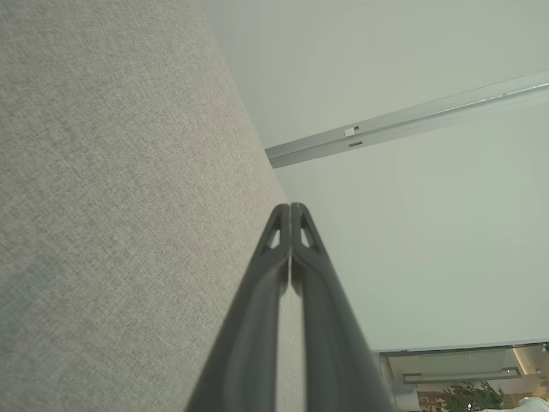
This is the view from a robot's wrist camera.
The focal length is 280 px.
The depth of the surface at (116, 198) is 164 mm.
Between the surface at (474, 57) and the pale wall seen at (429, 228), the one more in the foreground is the surface at (474, 57).
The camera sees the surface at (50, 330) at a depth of 125 mm.
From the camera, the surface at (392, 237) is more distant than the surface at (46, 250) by 724 mm.
